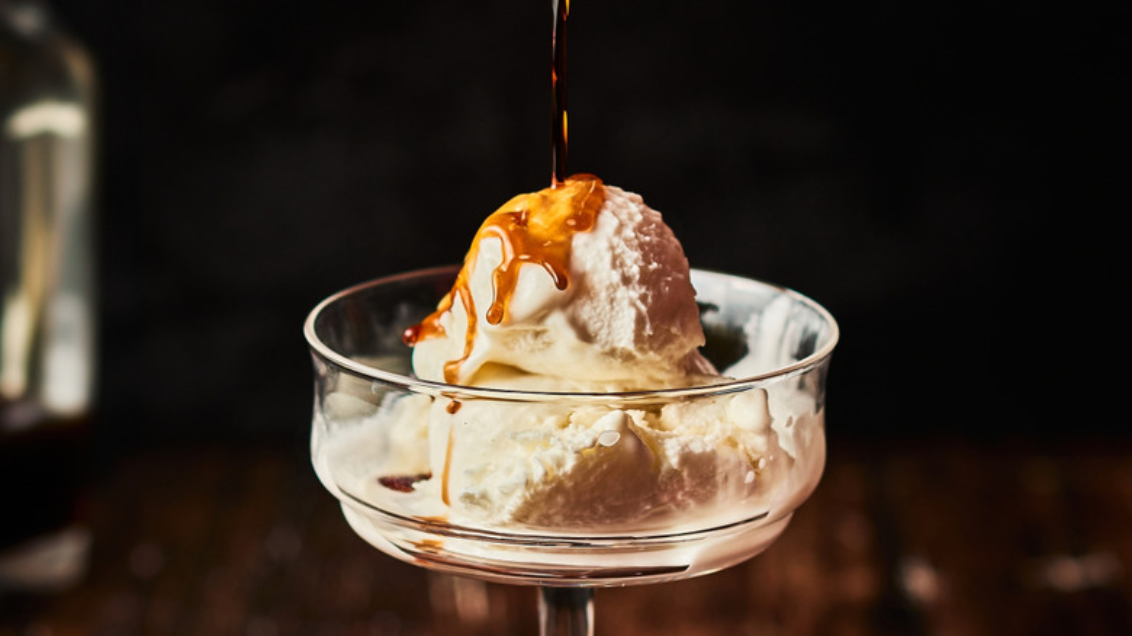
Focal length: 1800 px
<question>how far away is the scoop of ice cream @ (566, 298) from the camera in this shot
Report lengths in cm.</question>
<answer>33.3 centimeters</answer>
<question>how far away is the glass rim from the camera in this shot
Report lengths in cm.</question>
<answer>29.5 centimeters</answer>
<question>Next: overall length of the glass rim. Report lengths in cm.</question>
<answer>9.0 centimeters</answer>
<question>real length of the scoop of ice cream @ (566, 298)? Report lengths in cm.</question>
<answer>5.4 centimeters</answer>
